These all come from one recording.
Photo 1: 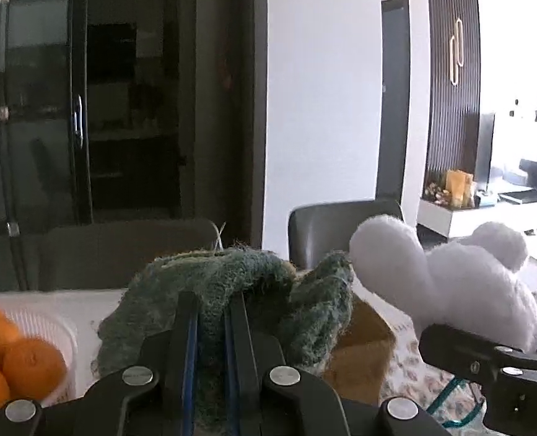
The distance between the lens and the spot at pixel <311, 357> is 118 mm.
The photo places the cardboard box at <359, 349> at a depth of 312 mm.
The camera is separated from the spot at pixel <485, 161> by 3090 mm.
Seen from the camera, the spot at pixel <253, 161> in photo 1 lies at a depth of 1582 mm.
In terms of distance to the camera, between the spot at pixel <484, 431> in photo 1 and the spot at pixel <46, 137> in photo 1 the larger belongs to the spot at pixel <46, 137> in photo 1.
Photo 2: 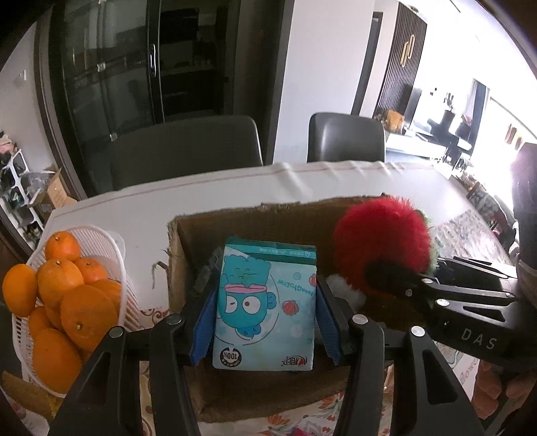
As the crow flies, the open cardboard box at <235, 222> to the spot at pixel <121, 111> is 1332 mm.
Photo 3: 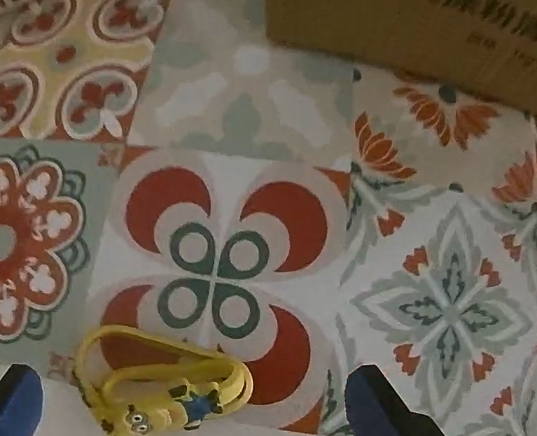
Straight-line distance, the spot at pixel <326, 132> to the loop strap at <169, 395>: 118 mm.
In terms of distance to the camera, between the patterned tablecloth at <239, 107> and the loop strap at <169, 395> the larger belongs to the patterned tablecloth.
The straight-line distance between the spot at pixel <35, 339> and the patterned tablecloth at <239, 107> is 126 mm.
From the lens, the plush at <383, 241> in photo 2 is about 113 mm away.
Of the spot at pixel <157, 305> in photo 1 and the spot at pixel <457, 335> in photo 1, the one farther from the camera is the spot at pixel <457, 335> in photo 1.
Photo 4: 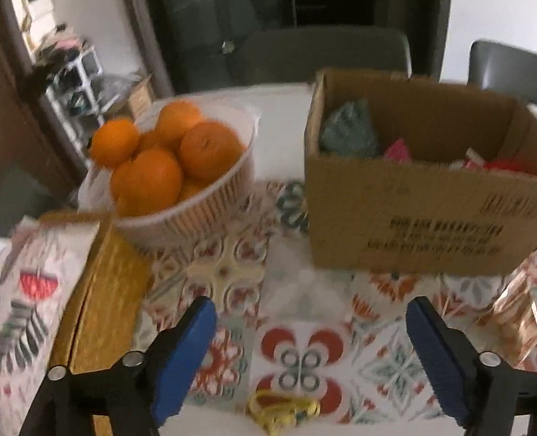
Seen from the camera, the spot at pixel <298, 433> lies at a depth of 205 mm.
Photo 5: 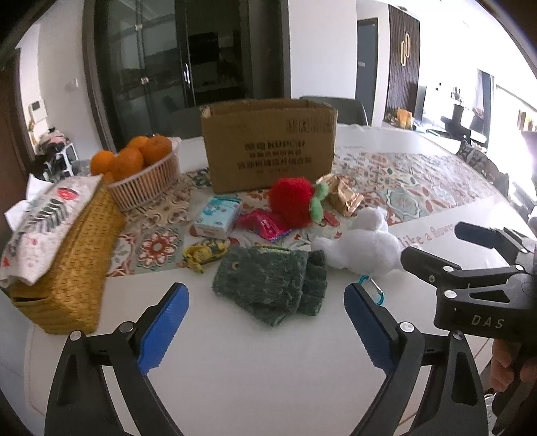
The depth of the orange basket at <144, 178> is 344 mm.
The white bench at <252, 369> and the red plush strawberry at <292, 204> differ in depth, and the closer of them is the white bench.
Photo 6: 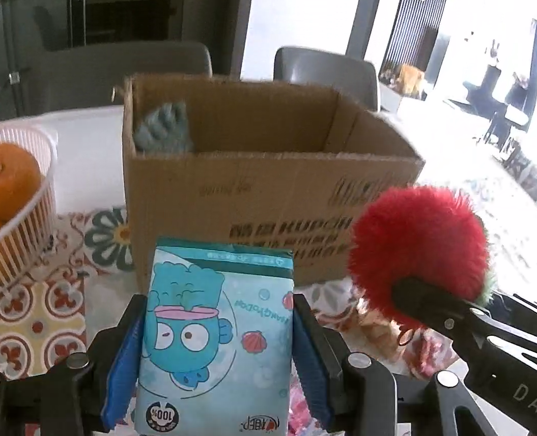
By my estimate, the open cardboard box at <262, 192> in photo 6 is 198 mm from the camera.
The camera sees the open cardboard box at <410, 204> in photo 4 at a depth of 198 mm.
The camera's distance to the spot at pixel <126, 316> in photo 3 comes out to 149 mm.
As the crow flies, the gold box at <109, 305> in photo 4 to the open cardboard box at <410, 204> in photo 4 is 289 mm.
